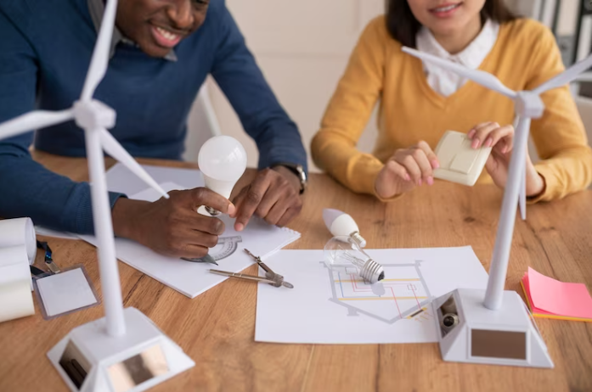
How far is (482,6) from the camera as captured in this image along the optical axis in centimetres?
134

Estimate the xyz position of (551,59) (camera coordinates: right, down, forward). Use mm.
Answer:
(639, -341, 1383)

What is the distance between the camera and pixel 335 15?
9.01ft

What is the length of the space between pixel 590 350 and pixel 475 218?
41cm

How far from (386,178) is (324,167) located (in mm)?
258

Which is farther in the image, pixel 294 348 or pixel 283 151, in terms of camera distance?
pixel 283 151

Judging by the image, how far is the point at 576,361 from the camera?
0.70m

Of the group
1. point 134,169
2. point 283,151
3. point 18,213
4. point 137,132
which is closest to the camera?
point 134,169

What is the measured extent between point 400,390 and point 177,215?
465mm

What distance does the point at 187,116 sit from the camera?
5.53ft

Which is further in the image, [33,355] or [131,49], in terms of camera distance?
[131,49]

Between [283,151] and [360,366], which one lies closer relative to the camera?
[360,366]

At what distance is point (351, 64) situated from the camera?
1506mm

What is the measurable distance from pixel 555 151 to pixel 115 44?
1098 mm

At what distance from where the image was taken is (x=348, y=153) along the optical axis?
51.7 inches

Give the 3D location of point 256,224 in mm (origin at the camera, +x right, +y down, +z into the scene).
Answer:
(-77, 55, 1060)

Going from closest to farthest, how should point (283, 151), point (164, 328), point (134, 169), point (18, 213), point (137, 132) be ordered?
point (134, 169) → point (164, 328) → point (18, 213) → point (283, 151) → point (137, 132)

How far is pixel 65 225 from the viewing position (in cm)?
99

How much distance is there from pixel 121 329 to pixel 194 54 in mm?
973

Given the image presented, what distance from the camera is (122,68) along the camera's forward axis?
1.40 metres

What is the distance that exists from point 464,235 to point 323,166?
430 mm

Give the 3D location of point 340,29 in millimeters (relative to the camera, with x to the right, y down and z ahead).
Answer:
(221, -835, 2768)

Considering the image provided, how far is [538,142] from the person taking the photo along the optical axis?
54.1 inches
